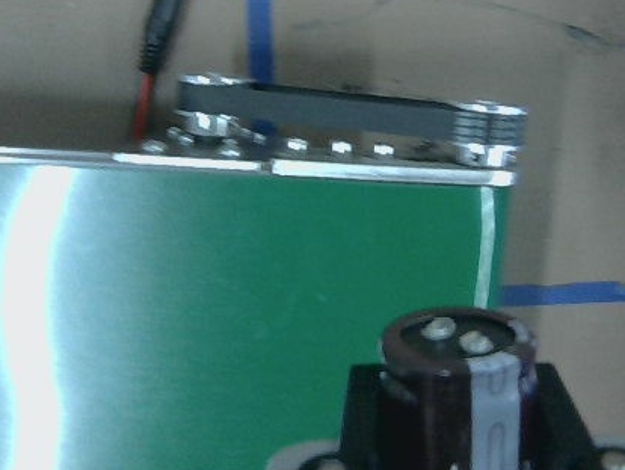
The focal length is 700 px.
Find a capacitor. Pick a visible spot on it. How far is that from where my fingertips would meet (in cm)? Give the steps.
Where the fingertips would meet: pixel (451, 406), depth ≈ 16.0 cm
Capacitor: pixel (458, 398), depth ≈ 12.3 cm
Ahead = object depth - fingertip depth = 12.3 - 16.0 = -3.7 cm
Right of the fingertips ≈ -0.1 cm
Down from the fingertips ≈ -1.5 cm
Total distance = sqrt(ahead^2 + right^2 + down^2) = sqrt((-3.7)^2 + (-0.1)^2 + (-1.5)^2) = 4.0 cm
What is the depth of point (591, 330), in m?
0.30
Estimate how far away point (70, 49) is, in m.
0.27
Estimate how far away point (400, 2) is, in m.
0.27
